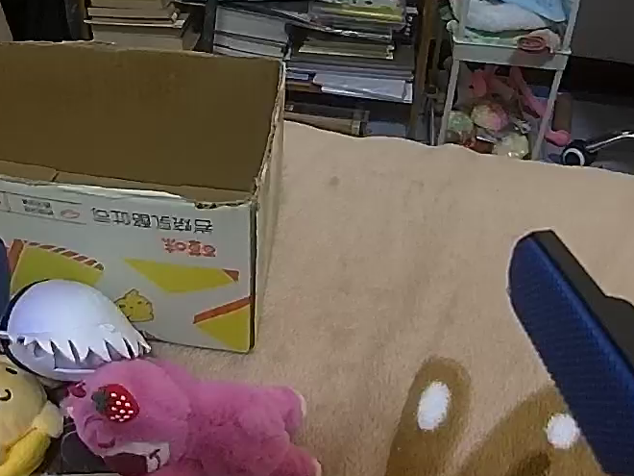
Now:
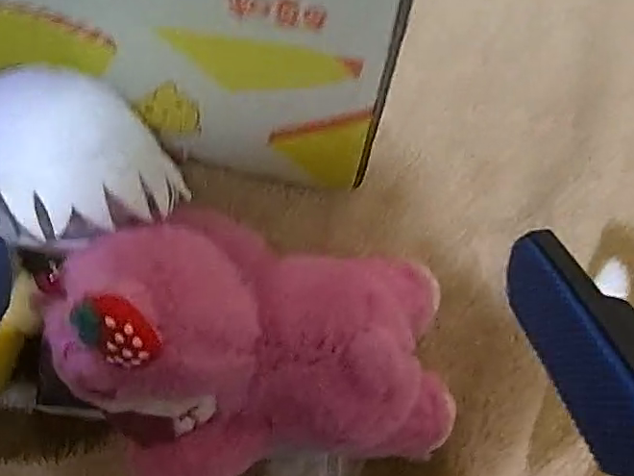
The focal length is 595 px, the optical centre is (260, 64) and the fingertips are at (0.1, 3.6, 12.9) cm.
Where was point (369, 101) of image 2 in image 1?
[246, 294]
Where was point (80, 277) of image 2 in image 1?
[93, 383]
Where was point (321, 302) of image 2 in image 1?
[223, 395]
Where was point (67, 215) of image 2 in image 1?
[86, 352]
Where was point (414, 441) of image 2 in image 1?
out of view
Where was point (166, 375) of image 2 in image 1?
[143, 425]
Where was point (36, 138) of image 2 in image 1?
[65, 316]
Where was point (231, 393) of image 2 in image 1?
[177, 443]
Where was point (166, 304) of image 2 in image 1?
[140, 388]
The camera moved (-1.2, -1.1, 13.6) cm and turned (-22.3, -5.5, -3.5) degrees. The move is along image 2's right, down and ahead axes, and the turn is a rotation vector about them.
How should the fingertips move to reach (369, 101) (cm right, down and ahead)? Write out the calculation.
Same point in image 1: (246, 294)
Lens distortion: small
Without the rotation = (246, 294) rotated by (22.3, 5.5, 3.5) degrees = (297, 53)
Parallax in x = 297 − 369 = -72 px
Pixels from centre = 297 − 260 = 37 px
Depth = (focal length × move right − pixels from centre × move ahead) / parallax = (595 × (-1.2) − 37 × 13.6) / (-72) = (-714 − 503.2) / (-72) = -1217.2 / (-72) = 16.9 cm
Right of the camera = (x − centre x) × depth / focal length = (369 − 260) × 16.9 / 595 = 3.1 cm
Down from the camera = (y − centre y) × depth / focal length = (101 − 64) × 16.9 / 595 = 1.1 cm
Offset = (right, down, depth) − fingertips = (3.1, 1.1, 16.9) − (0.1, 3.6, 12.9) = (3.0, -2.5, 4.0) cm
Is that point where the fingertips would close? no
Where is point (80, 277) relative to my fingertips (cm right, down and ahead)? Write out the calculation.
Same point in image 1: (93, 383)
Lens distortion: too large to triangulate
Depth ≈ 11.9 cm
Right of the camera ≈ -3.9 cm
Down from the camera ≈ 4.6 cm
Offset = (right, down, depth) − fingertips = (-3.9, 4.6, 11.9) − (0.1, 3.6, 12.9) = (-4.0, 1.0, -1.0) cm
Is that point where the fingertips would close? maybe
